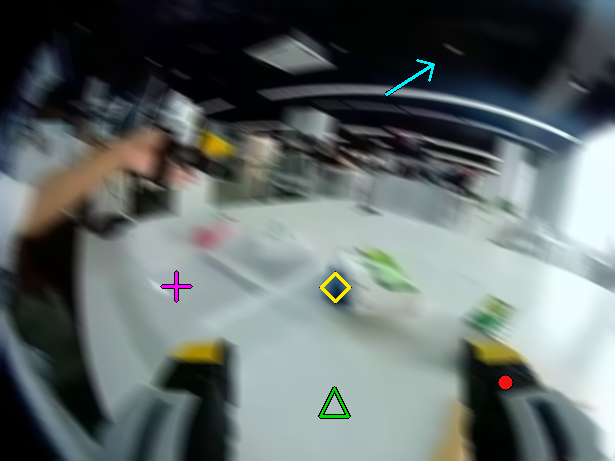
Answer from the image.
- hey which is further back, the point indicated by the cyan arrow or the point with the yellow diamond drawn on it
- The point indicated by the cyan arrow is the farther one.
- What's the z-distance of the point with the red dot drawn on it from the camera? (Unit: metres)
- Somewhere near 0.048m.
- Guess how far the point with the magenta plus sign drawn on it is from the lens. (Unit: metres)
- Maybe 0.282m.
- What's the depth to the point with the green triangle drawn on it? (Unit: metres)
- Depth: 0.156m.
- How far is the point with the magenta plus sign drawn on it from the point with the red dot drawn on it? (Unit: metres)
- approx 0.345m
